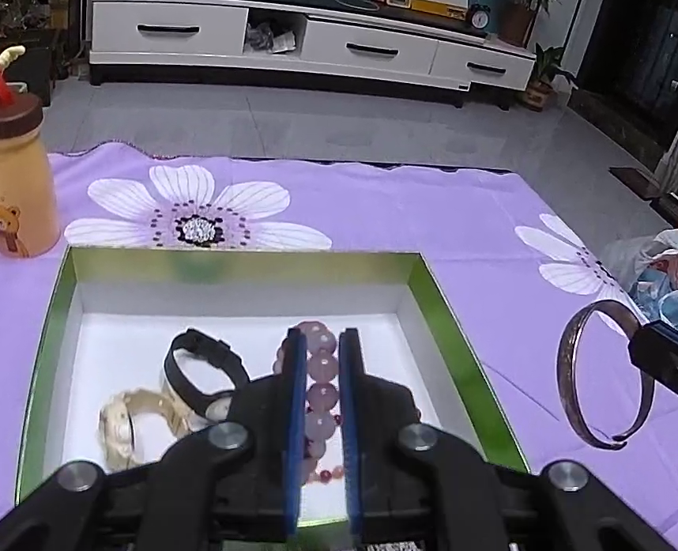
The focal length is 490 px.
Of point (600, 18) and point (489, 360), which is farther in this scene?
point (600, 18)

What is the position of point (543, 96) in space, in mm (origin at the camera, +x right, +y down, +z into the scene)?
(1148, -960, 2397)

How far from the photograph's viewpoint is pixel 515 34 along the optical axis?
215.4cm

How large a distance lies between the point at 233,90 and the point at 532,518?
1.931 meters

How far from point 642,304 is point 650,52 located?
2.285m

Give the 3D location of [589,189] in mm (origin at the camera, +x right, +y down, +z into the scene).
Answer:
(1065, -337, 1837)

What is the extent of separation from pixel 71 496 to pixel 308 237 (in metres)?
0.438

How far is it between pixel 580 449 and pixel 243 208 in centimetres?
40.5

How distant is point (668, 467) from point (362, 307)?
33.3cm

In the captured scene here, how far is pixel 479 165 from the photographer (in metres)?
1.748

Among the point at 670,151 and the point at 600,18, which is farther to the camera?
the point at 600,18

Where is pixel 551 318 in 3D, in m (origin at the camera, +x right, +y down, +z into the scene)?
(0.224, 0.050, 0.478)

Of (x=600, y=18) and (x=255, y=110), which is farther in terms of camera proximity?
(x=600, y=18)

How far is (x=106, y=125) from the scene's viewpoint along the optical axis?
4.636 feet

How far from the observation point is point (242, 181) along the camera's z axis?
545 millimetres

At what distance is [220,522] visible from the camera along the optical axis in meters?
0.071

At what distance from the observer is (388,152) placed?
1.652m

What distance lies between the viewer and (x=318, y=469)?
1.000ft

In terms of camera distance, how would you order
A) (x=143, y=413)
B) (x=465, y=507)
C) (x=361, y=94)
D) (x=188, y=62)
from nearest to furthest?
1. (x=465, y=507)
2. (x=143, y=413)
3. (x=188, y=62)
4. (x=361, y=94)

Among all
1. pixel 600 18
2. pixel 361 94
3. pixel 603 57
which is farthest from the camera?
pixel 603 57

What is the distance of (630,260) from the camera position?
1071 mm

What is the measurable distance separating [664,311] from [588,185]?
0.989m

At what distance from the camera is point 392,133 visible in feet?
5.864
